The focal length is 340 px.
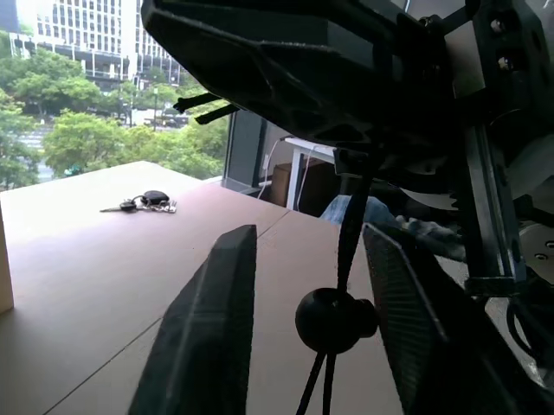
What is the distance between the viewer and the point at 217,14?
0.064 m

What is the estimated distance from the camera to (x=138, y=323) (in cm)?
32.6

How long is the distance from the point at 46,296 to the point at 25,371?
0.090 meters

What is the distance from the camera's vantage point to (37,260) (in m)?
0.378

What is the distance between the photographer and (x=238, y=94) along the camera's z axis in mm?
77

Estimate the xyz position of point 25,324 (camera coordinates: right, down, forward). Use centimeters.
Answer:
(-22.3, 10.3, 30.0)

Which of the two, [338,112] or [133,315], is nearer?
[338,112]

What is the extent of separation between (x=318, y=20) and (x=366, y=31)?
1.6 cm

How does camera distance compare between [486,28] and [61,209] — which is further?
[61,209]

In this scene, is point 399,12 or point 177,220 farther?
point 177,220

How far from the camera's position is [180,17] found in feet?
0.213

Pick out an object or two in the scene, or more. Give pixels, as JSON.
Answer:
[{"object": "hanging cord", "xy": [351, 233]}]

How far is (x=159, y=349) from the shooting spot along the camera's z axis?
2.50 inches

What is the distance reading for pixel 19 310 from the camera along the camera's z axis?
1.024 ft

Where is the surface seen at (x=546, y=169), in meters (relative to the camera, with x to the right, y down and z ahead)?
(0.093, -0.014, 0.117)

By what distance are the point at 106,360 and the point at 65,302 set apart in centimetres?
8.8

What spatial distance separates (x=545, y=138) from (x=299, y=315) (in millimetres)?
90

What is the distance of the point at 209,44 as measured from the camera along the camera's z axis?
0.067 meters
